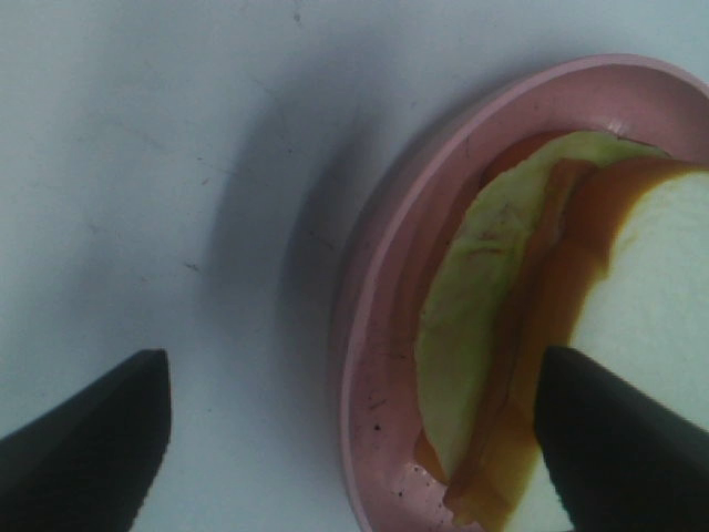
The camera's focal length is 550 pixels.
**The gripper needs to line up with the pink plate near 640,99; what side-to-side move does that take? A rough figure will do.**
10 centimetres right

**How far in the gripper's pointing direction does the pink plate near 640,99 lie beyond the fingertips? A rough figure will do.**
approx. 9 centimetres

